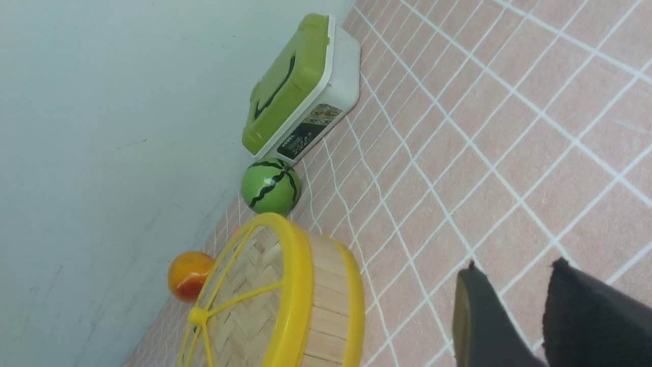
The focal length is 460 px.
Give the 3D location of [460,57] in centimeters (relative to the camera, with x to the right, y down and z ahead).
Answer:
(11.3, -12.2, 42.0)

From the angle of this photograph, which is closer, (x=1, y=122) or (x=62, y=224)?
(x=1, y=122)

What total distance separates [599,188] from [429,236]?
0.133 metres

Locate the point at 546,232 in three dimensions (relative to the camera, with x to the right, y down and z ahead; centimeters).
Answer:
(12.5, 2.4, 27.7)

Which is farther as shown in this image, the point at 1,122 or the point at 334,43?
the point at 1,122

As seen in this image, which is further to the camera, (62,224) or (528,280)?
(62,224)

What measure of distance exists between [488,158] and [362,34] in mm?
364

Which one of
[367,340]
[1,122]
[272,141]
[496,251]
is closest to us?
[496,251]

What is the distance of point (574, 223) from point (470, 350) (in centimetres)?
21.4

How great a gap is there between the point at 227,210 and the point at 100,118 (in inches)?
10.67

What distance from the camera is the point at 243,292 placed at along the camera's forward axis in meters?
0.421

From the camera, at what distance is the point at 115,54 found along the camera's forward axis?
0.722 m

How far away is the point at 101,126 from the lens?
0.780 meters

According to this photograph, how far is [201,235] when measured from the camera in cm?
95.3

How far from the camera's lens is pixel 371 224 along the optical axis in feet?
1.448

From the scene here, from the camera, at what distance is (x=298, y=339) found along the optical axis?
1.165 ft

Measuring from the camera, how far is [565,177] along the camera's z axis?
0.916 ft

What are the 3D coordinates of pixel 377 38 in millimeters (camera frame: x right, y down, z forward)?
(53, -197, 594)

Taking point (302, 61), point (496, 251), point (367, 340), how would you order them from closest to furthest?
point (496, 251) → point (367, 340) → point (302, 61)

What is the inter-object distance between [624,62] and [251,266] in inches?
12.96

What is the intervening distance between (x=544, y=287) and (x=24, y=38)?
2.511 feet

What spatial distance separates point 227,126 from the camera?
32.77 inches

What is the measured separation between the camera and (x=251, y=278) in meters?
0.422
